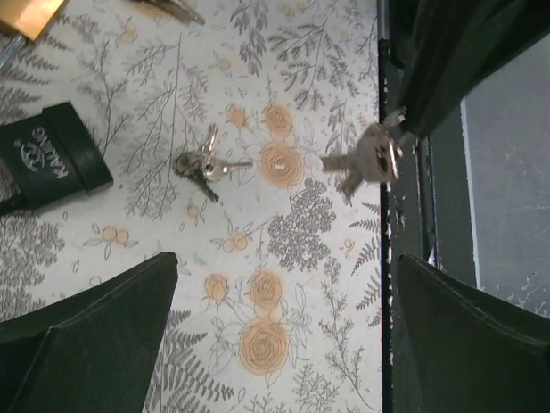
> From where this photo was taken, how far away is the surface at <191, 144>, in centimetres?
Approximately 29.7 cm
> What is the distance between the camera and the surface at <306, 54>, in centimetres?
Approximately 37.1 cm
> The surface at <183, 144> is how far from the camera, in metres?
Approximately 0.294 m
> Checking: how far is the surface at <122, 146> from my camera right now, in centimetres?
Approximately 27.4 cm
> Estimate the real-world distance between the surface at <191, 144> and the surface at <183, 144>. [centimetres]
Approximately 0.6 cm
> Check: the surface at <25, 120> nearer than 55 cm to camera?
Yes
